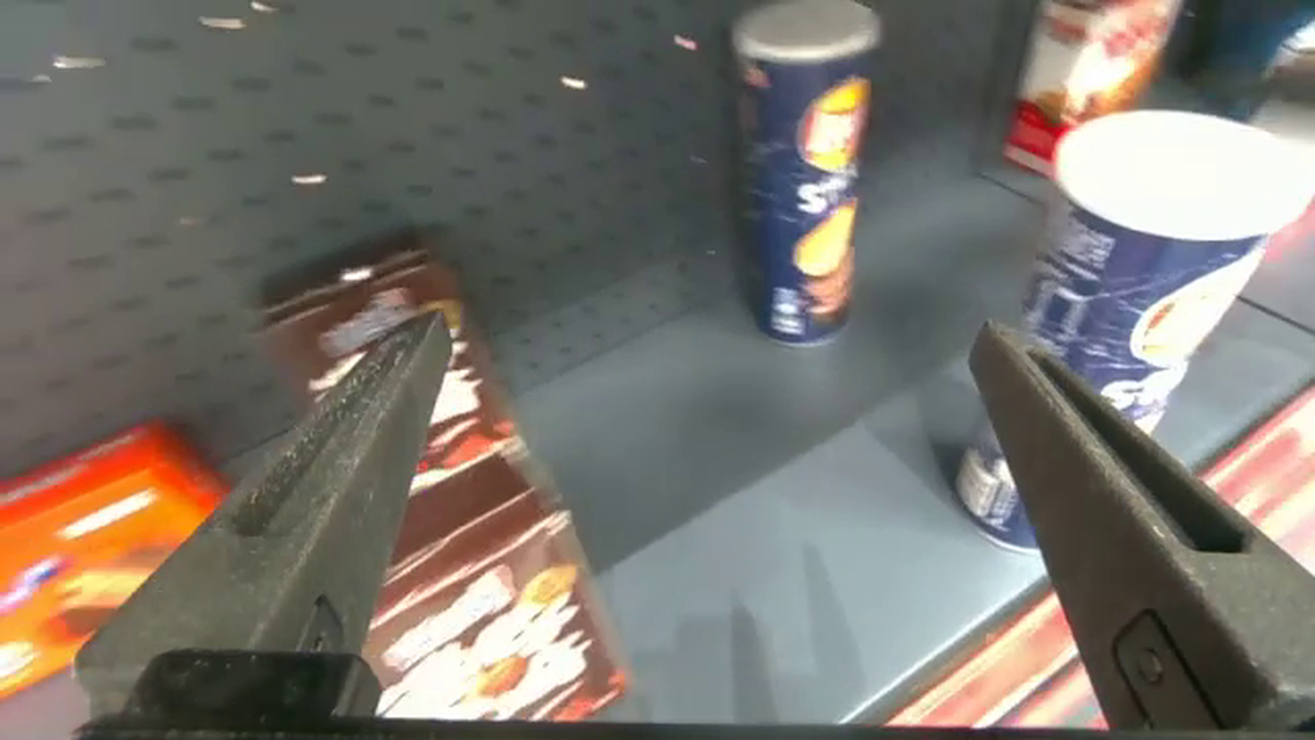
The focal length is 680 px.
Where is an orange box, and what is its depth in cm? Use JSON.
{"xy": [103, 510], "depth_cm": 33.1}
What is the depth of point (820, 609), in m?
0.344
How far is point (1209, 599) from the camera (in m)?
0.069
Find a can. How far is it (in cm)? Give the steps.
Position in the image: (1184, 183)
Endpoints: (1057, 177), (1233, 298)
Apparent span = sqrt((1233 - 1057)**2 + (298 - 177)**2) = 214 px
Actual span ~ 7.2 cm
Depth = focal length * actual span / apparent span = 680 * 7.2 / 214 = 22.9 cm
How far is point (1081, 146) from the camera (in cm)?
24.7
